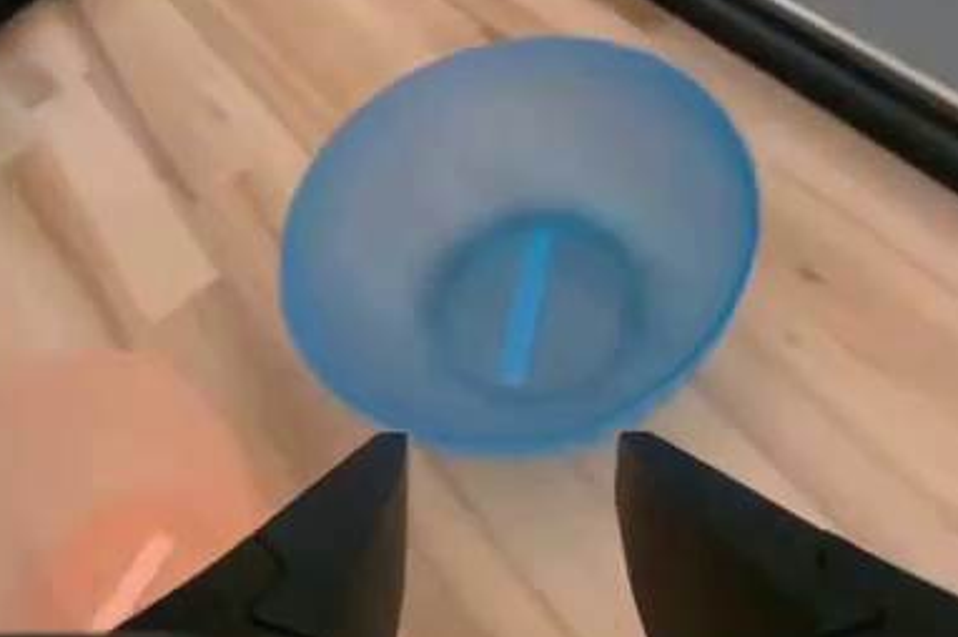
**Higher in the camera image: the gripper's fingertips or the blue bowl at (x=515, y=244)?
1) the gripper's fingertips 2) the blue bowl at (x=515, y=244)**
2)

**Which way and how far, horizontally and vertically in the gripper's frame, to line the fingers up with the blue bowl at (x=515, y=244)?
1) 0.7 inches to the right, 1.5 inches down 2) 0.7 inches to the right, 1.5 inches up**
1)

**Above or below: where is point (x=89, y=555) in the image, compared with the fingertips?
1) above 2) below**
2)

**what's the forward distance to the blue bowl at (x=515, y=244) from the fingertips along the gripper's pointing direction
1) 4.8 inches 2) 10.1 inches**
2)

